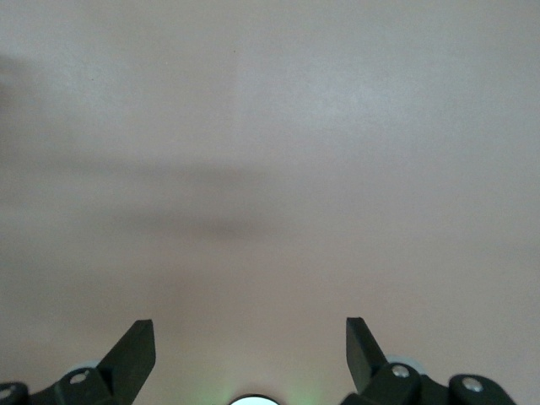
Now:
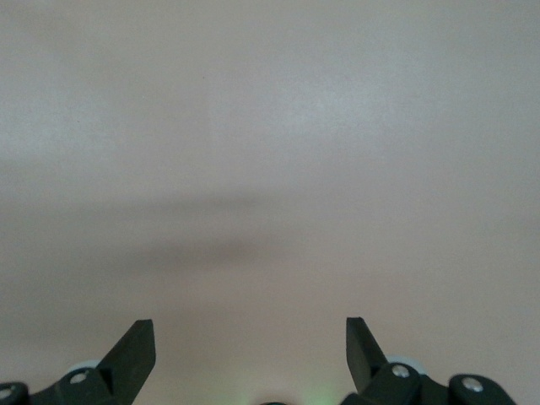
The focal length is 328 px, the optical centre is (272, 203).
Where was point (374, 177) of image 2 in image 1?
[397, 183]
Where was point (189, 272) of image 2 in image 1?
[190, 254]
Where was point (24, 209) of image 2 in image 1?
[22, 165]
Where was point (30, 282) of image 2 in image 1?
[22, 242]
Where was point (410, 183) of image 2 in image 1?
[433, 195]
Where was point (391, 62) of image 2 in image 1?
[436, 65]
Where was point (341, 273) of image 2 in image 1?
[347, 277]
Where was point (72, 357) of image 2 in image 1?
[57, 324]
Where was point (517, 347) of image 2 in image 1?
[509, 372]
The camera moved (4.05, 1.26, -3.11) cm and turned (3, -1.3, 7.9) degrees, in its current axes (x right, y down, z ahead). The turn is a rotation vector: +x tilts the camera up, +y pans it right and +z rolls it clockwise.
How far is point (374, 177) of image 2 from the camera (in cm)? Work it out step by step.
In image 1: (397, 183)
Lens distortion: small
Corrected for the turn = (397, 183) rotated by (-3, 1.3, -7.9) degrees = (402, 182)
Parallax in x = 402 - 374 = 28 px
Pixels from centre = 402 - 272 = 130 px
Depth = (focal length × move right - pixels from centre × move ahead) / parallax = (328 × 4.05 - 130 × (-3.11)) / 28 = (1328.4 - (-404.3)) / 28 = 1732.7 / 28 = 61.9 cm
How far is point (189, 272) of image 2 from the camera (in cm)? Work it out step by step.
In image 1: (190, 254)
Lens distortion: small
Corrected for the turn = (190, 254) rotated by (-3, 1.3, -7.9) degrees = (206, 282)
Parallax in x = 206 - 189 = 17 px
Pixels from centre = 206 - 272 = -66 px
Depth = (focal length × move right - pixels from centre × move ahead) / parallax = (328 × 4.05 - (-66) × (-3.11)) / 17 = (1328.4 - 205.26) / 17 = 1123.14 / 17 = 66.1 cm
